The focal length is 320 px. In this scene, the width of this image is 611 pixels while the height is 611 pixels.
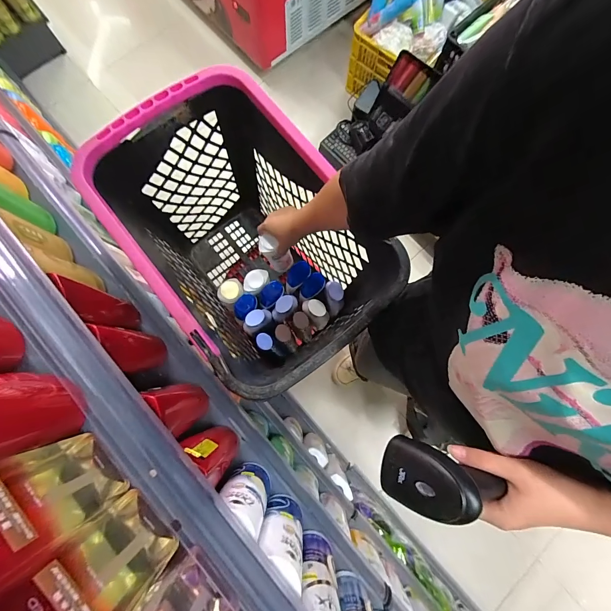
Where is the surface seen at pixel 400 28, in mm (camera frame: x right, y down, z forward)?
(389, -1131, 1298)

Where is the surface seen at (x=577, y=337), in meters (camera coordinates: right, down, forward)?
(0.183, 0.022, 0.213)

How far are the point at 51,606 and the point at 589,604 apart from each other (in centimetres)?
208.1

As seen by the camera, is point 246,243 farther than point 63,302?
Yes

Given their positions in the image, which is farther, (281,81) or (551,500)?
(281,81)

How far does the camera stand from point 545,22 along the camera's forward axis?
15.9 cm

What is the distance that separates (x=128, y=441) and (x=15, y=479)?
0.241ft

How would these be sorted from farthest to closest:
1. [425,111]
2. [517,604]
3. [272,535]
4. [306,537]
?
1. [517,604]
2. [306,537]
3. [272,535]
4. [425,111]

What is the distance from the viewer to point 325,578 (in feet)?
1.45

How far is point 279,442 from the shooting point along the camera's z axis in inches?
32.39

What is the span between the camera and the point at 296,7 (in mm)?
1396

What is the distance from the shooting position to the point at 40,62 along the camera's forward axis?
4.824 ft

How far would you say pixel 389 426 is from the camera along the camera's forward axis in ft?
4.41

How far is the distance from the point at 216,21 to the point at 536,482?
2.15 m

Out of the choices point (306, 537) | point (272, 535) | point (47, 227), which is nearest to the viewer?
point (272, 535)

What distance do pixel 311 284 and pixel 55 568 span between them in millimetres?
669

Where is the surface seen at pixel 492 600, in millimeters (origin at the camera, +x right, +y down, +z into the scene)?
(700, 1103, 1189)

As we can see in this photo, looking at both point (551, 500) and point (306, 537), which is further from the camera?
point (306, 537)

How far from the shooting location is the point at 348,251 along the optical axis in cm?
68.3

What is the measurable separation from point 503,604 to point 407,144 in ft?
5.53

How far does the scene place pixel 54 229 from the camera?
61.2 centimetres

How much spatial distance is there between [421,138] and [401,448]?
0.959 ft

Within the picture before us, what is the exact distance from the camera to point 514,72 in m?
0.18
